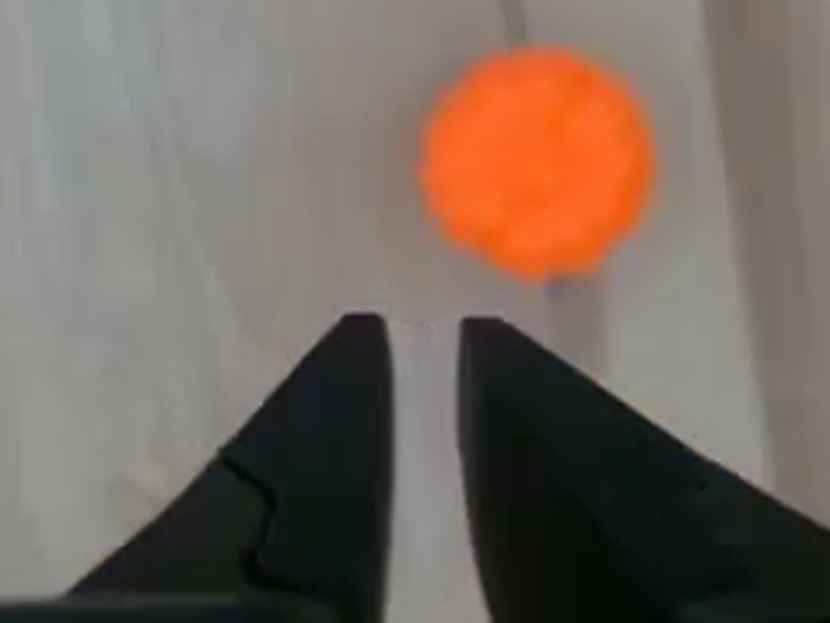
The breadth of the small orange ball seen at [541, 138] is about 5 cm.
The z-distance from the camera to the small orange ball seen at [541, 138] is 24 cm.
